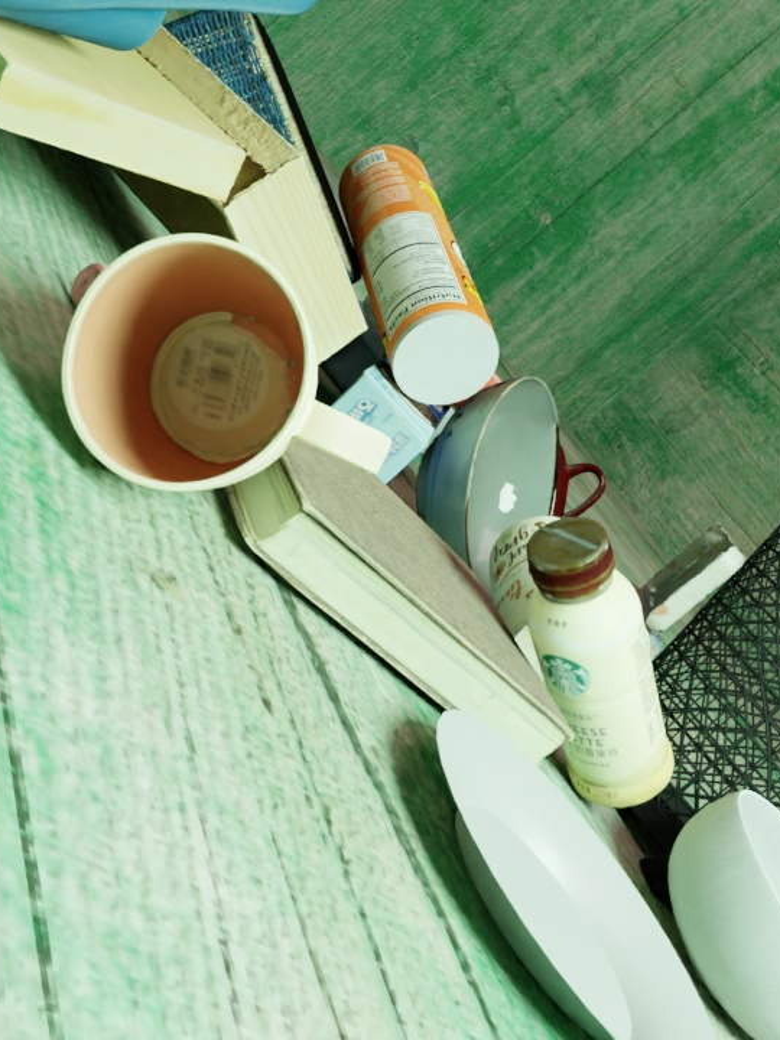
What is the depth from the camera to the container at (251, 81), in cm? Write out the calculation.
Edges: (172, 20), (361, 279)
Physical size across the view ≈ 20.9 cm
Apparent size = √((361 - 172)² + (279 - 20)²) = 321 px
Focal length ≈ 1330 px
Depth = focal length · physical size / apparent size = 1330 · 20.9 / 321 = 86.6 cm
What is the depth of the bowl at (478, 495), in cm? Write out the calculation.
Edges: (551, 391), (430, 526)
Physical size across the view ≈ 11.4 cm
Apparent size = √((551 - 430)² + (526 - 391)²) = 181 px
Depth = focal length · physical size / apparent size = 1330 · 11.4 / 181 = 83.8 cm
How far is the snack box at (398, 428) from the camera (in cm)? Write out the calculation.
Edges: (345, 390), (418, 458)
Physical size across the view ≈ 6.3 cm
Apparent size = √((418 - 345)² + (458 - 390)²) = 100 px
Depth = focal length · physical size / apparent size = 1330 · 6.3 / 100 = 83.8 cm
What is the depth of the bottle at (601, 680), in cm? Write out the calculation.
Edges: (564, 517), (628, 807)
Physical size across the view ≈ 15.0 cm
Apparent size = √((628 - 564)² + (807 - 517)²) = 297 px
Depth = focal length · physical size / apparent size = 1330 · 15.0 / 297 = 67.2 cm
